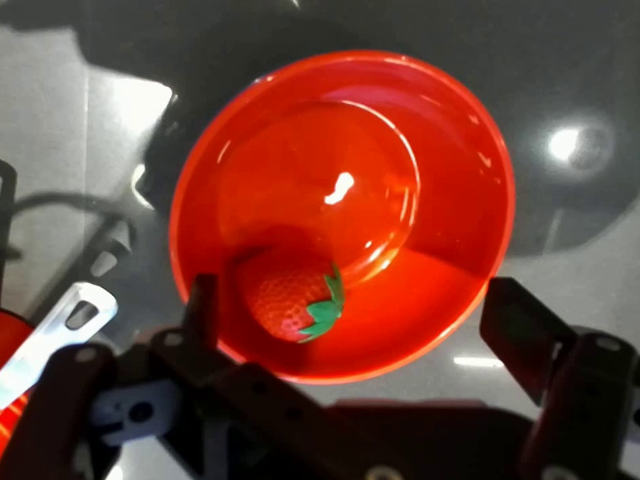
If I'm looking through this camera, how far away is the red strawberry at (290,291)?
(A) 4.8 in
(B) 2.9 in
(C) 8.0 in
(C)
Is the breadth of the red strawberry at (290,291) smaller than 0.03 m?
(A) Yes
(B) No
(B)
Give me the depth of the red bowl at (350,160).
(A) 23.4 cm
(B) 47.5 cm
(A)
